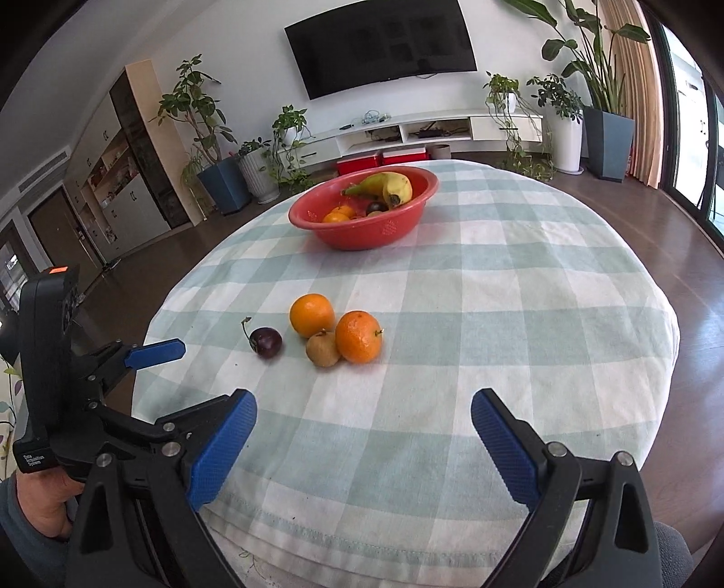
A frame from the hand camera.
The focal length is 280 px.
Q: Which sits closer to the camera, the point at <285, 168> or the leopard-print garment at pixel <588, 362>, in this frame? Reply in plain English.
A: No leopard-print garment in view, so I can't say.
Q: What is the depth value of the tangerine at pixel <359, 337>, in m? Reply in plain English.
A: Somewhere near 0.195 m.
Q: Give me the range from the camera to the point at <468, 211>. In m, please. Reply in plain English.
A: The depth is 0.339 m.
